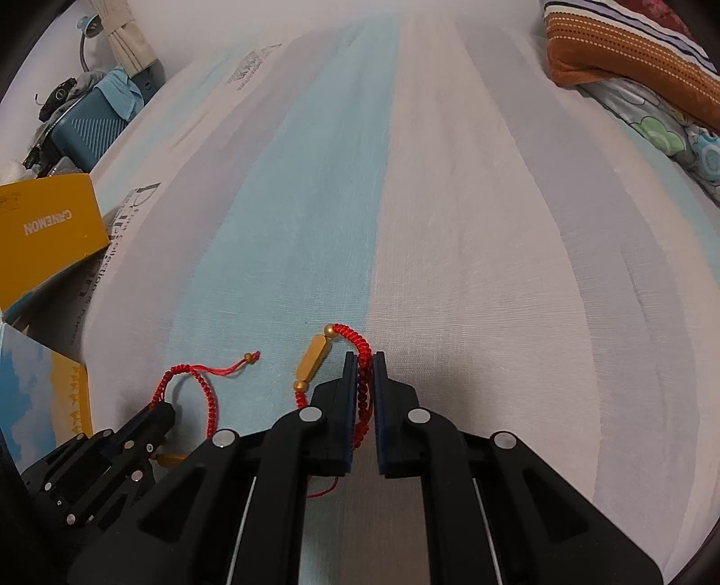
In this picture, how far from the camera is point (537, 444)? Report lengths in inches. 4.5 inches
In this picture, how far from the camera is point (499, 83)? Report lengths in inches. 12.9 inches
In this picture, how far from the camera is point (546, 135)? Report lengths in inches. 10.0 inches
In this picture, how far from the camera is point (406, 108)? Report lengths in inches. 11.5 inches
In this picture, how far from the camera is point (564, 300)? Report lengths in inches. 6.0 inches
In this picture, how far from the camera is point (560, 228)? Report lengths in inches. 7.2 inches
